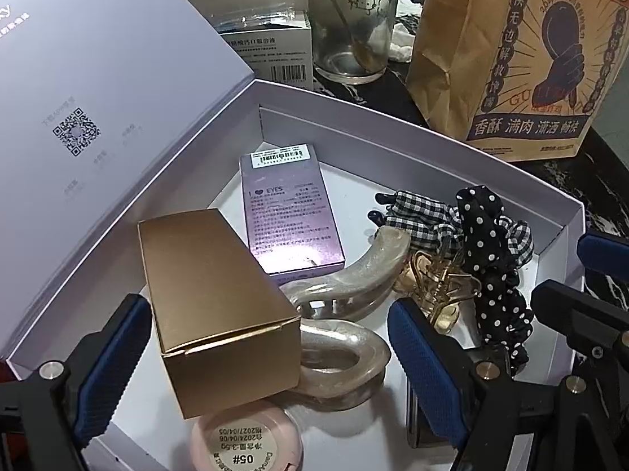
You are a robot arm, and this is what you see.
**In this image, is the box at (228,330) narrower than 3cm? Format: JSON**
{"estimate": false}

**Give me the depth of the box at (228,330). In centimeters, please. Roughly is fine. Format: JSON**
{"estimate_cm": 10}

